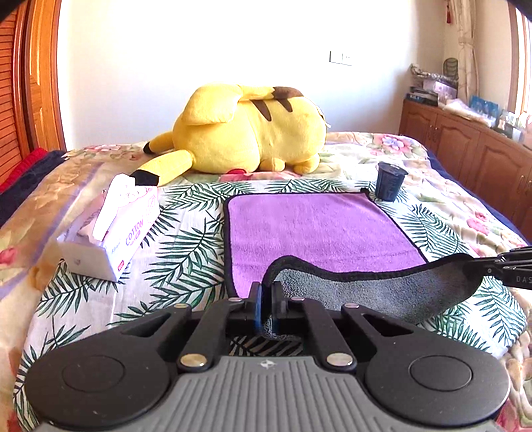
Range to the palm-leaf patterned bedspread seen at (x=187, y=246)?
30.9 centimetres

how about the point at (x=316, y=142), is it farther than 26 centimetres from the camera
yes

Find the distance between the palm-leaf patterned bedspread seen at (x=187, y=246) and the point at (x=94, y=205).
14.6 centimetres

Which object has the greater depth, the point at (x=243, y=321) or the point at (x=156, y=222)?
the point at (x=156, y=222)

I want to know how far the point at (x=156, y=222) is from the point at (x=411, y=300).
34.7 centimetres

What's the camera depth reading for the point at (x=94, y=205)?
27.5 centimetres

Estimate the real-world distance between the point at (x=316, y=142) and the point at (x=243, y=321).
55.3 centimetres

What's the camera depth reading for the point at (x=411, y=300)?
19.6 centimetres

